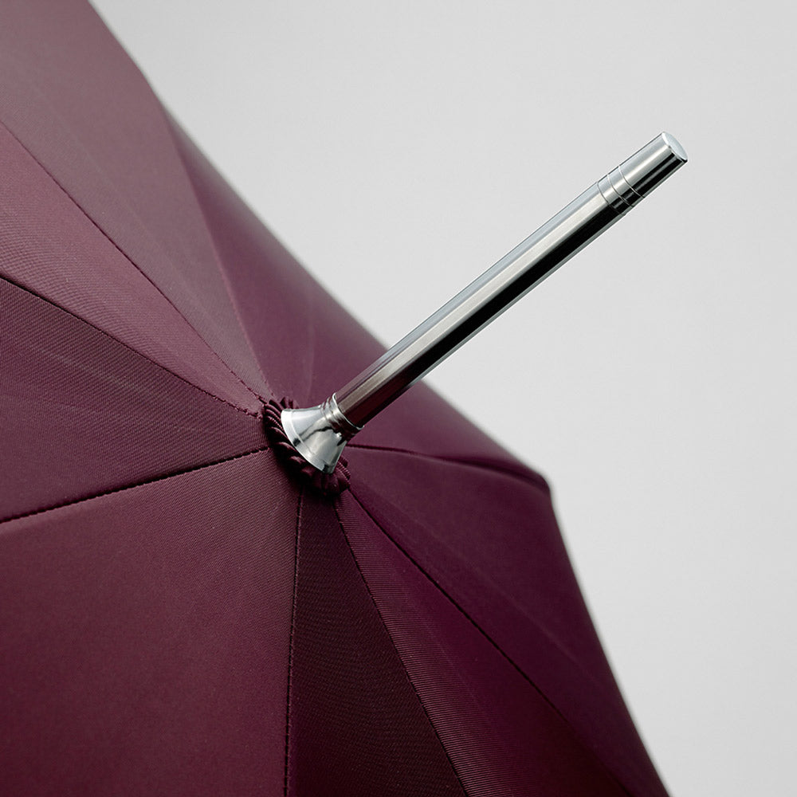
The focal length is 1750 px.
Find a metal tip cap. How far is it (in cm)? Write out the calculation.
Pixel: (653, 163)
Opposite edges: (628, 183), (679, 143)
Span in pixels = √((679 − 628)² + (183 − 143)²) = 65 px
Physical span ≈ 1.3 cm
Depth = focal length × physical span ÷ span in pixels = 1750 × 1.3 ÷ 65 = 35.0 cm
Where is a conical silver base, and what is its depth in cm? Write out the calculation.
Pixel: (319, 433)
Opposite edges: (283, 410), (342, 450)
Span in pixels = √((342 − 283)² + (450 − 410)²) = 71 px
Physical span ≈ 1.6 cm
Depth = focal length × physical span ÷ span in pixels = 1750 × 1.6 ÷ 71 = 39.4 cm
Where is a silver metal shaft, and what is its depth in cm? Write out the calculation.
Pixel: (480, 305)
Opposite edges: (298, 449), (677, 143)
Span in pixels = √((677 − 298)² + (449 − 143)²) = 487 px
Physical span ≈ 10.1 cm
Depth = focal length × physical span ÷ span in pixels = 1750 × 10.1 ÷ 487 = 36.3 cm
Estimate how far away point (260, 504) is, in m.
0.367
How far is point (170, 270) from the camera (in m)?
0.392
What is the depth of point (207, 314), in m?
0.393
